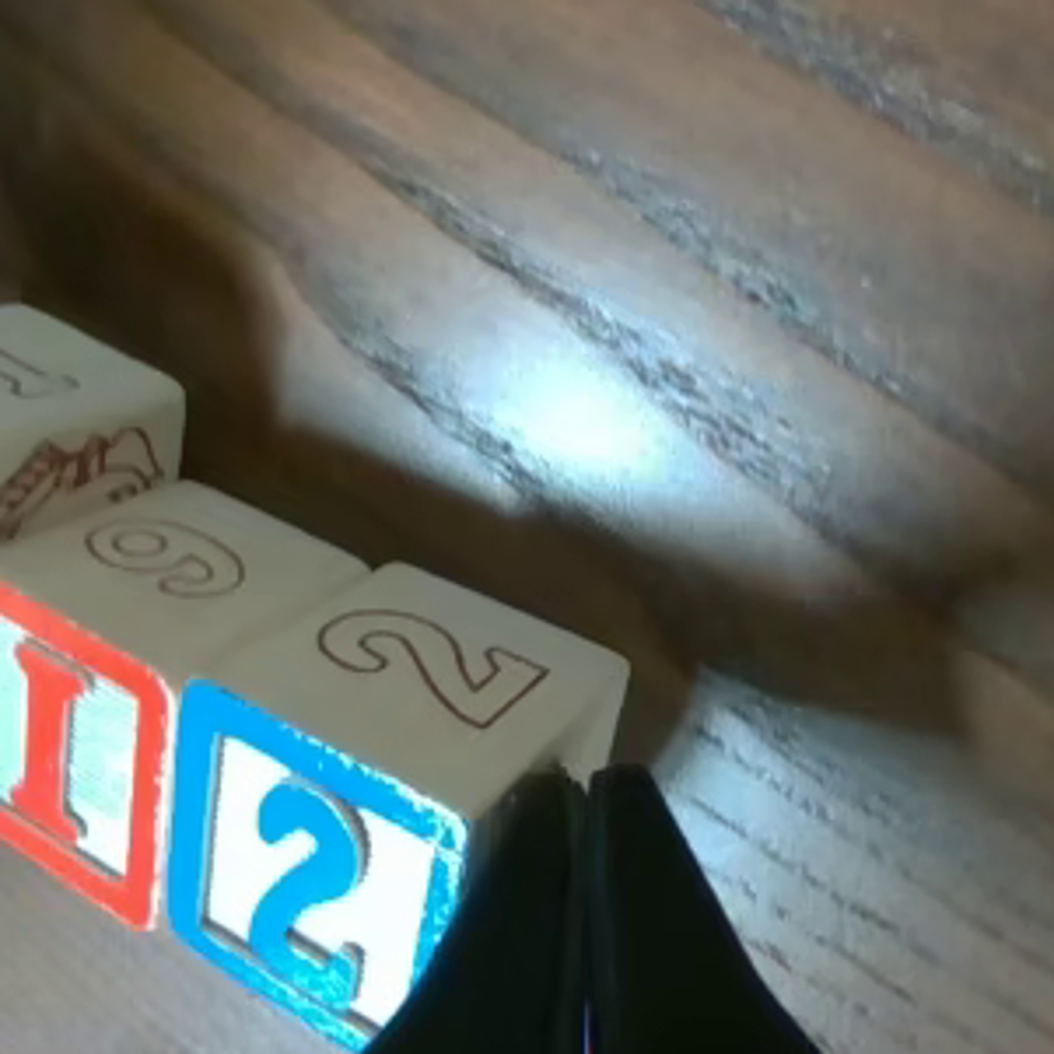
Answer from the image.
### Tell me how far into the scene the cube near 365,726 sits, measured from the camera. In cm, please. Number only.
9.4

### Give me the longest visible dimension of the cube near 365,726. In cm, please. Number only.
4.1

